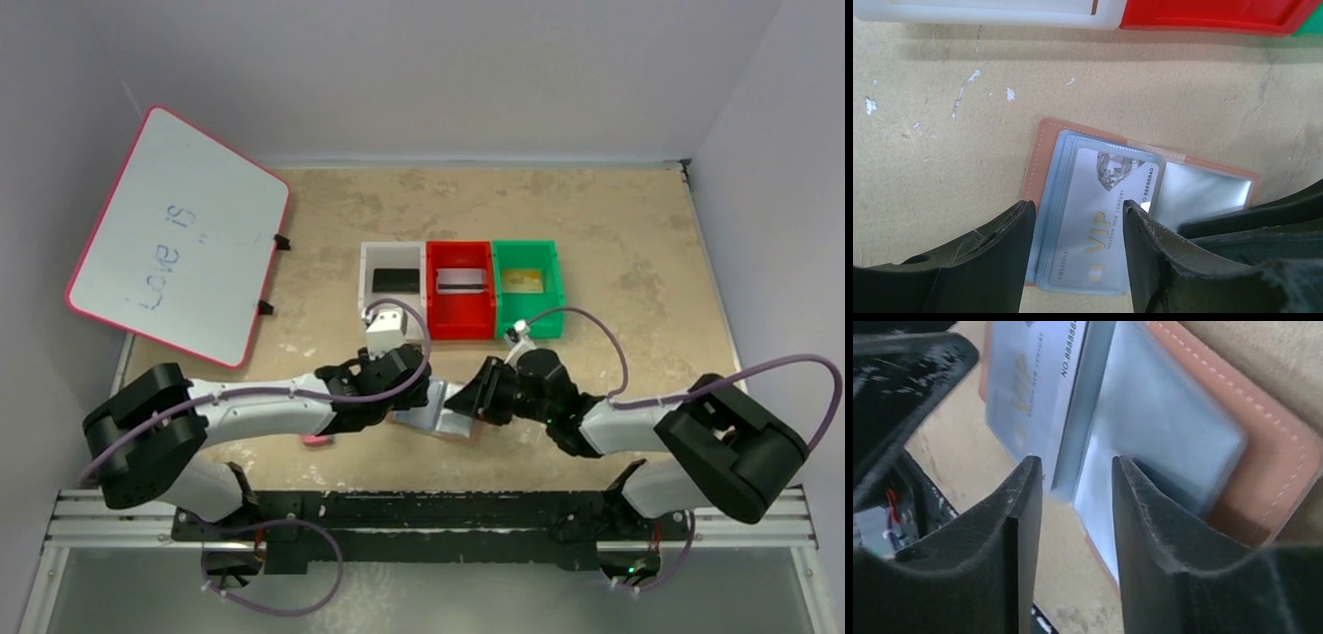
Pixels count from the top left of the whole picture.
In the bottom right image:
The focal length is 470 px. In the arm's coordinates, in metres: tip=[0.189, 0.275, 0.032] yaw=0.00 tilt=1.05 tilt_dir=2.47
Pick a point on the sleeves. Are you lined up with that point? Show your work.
Sleeves: pixel (1158, 419)
Where the gripper would land if lowered straight down: (1134, 446)
Error right in the image ≈ 0.025 m
Error up in the image ≈ 0.021 m
Image right, in the arm's axes = (cos(yaw), sin(yaw)) = (cos(0.00), sin(0.00)) = (1.000, 0.000)
Image up, in the arm's axes = (-sin(yaw), cos(yaw)) = (0.000, 1.000)
Move = error right × image right + error up × image up = 0.025 × (1.000, 0.000) + 0.021 × (0.000, 1.000) = (0.025, 0.021) m
New position = tip + move = (0.189, 0.275) + (0.025, 0.021) = (0.214, 0.296) m
Length of the move = √(0.025² + 0.021²) = 0.033 m
Lined up (within 0.02 m)? 0.033 ≥ 0.02, so no
